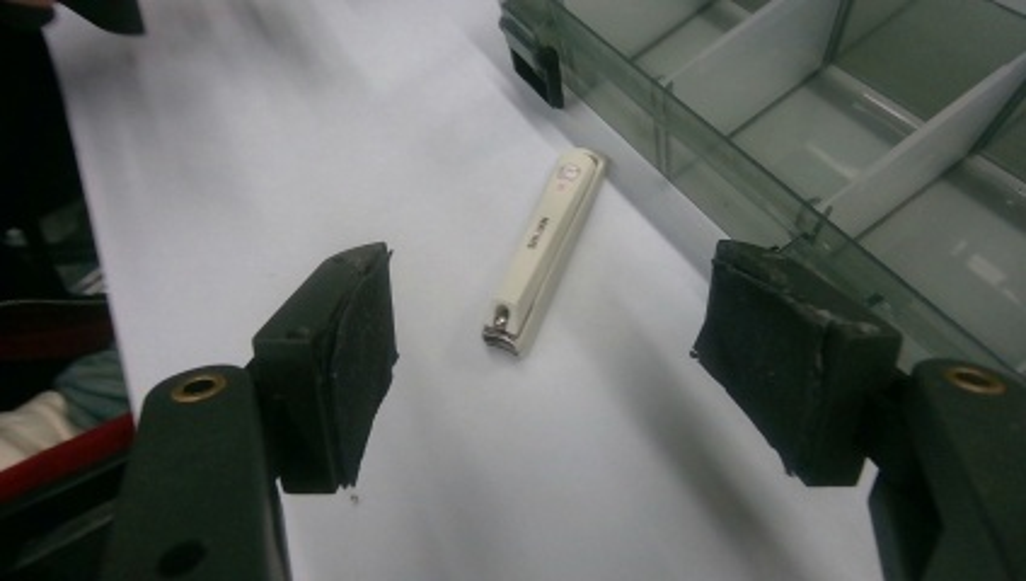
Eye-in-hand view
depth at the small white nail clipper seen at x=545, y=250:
15.2cm
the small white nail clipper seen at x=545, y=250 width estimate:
1.5cm
